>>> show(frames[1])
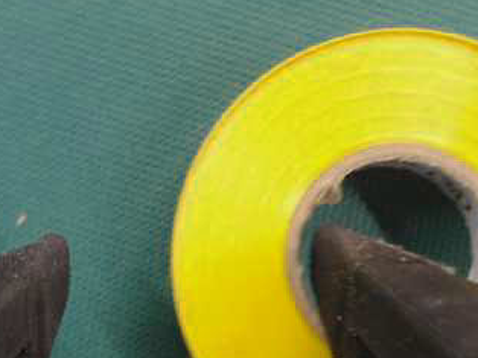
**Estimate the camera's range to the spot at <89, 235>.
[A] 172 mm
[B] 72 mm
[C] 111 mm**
[A]

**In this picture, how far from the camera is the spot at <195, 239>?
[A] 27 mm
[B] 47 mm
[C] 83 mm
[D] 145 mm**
[D]

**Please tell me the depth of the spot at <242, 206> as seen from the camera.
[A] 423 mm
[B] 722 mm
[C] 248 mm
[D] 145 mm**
[D]

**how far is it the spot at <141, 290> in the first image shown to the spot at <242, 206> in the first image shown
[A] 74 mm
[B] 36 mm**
[B]

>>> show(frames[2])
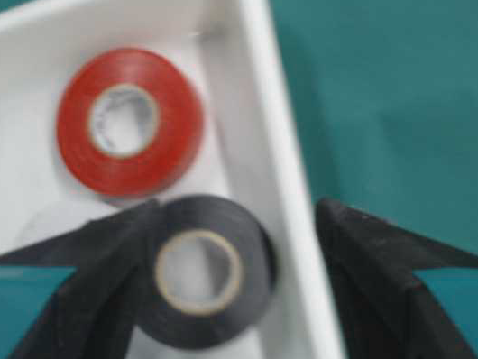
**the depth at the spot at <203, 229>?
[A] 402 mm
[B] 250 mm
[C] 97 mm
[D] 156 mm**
[B]

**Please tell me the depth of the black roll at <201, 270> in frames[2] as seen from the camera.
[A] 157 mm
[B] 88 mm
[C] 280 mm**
[C]

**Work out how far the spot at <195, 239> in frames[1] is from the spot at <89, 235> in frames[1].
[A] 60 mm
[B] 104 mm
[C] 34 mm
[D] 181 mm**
[C]

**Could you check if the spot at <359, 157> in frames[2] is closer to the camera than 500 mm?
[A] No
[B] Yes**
[B]

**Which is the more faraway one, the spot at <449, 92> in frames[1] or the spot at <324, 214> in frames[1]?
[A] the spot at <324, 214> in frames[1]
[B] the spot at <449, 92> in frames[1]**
[A]

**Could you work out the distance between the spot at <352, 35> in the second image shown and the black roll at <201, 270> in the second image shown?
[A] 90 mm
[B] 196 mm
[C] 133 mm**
[C]

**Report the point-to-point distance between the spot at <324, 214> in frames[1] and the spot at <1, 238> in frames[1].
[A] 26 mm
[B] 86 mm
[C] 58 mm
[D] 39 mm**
[C]

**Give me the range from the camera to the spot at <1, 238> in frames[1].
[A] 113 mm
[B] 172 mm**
[B]

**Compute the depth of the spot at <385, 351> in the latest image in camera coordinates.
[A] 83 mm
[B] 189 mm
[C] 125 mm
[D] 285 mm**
[C]

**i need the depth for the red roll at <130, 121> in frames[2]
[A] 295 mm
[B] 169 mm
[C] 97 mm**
[A]

